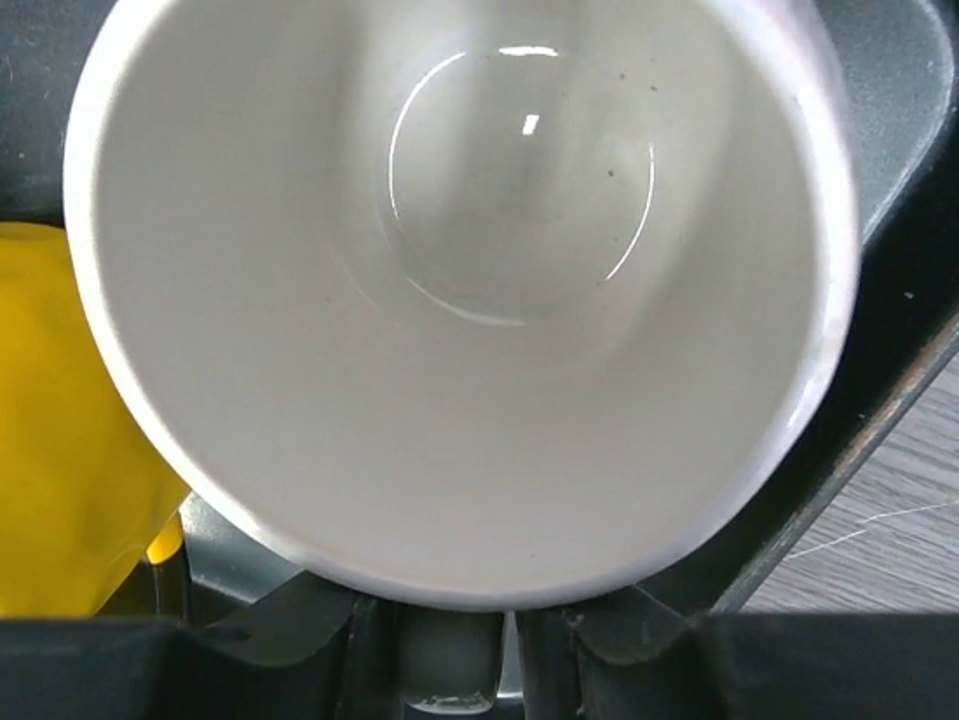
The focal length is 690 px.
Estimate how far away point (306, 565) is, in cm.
9.1
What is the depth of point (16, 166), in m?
0.160
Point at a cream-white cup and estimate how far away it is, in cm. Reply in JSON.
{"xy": [469, 288], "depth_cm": 13.9}
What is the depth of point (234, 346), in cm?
9.8
